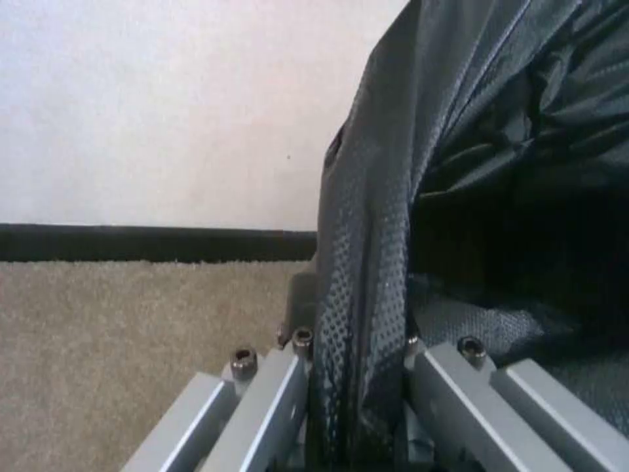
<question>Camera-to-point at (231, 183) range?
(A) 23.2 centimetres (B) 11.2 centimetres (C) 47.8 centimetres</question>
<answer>C</answer>
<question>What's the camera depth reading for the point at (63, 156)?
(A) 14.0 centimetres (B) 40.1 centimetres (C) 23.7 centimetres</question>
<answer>B</answer>
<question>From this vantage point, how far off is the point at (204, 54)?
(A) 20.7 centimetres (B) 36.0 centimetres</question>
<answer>B</answer>
